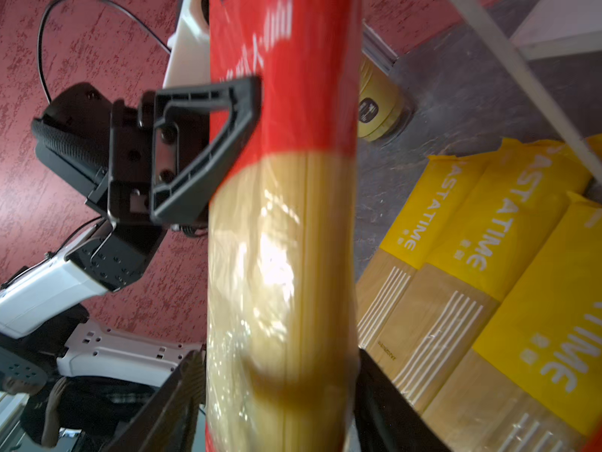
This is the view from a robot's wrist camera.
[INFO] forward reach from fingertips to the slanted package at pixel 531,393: 1.8 in.
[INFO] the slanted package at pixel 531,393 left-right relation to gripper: Right.
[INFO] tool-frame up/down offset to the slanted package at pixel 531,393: 3.5 in down.
